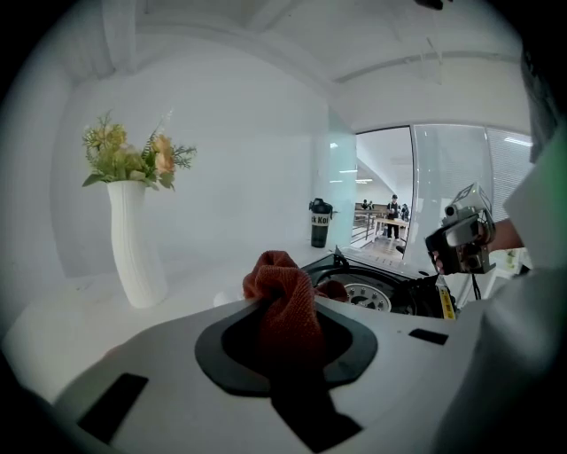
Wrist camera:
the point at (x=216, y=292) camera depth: 268 millimeters.
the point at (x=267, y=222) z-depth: 1051 millimeters.
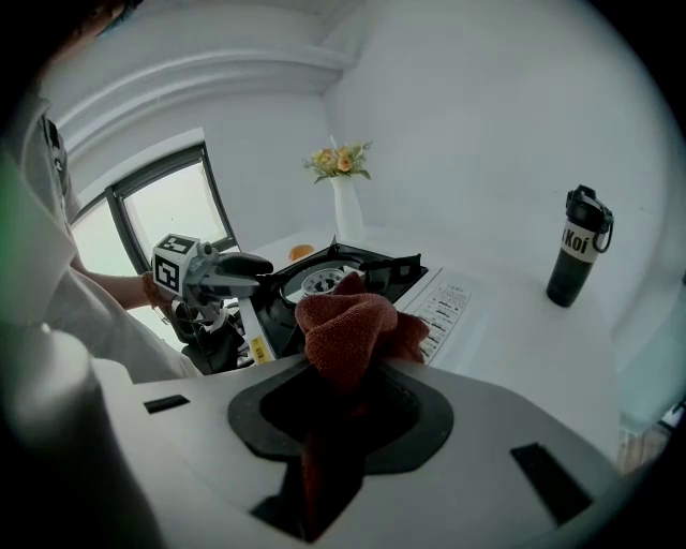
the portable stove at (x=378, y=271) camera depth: 224 millimeters.
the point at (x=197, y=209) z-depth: 1078 millimeters.
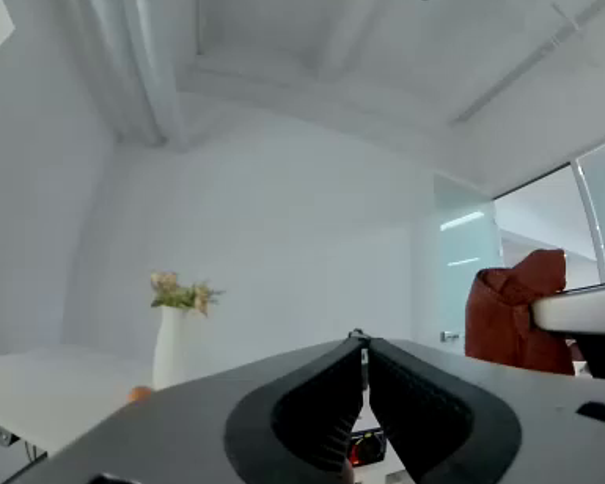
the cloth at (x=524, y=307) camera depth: 121 millimeters.
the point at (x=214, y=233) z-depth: 1372 millimeters.
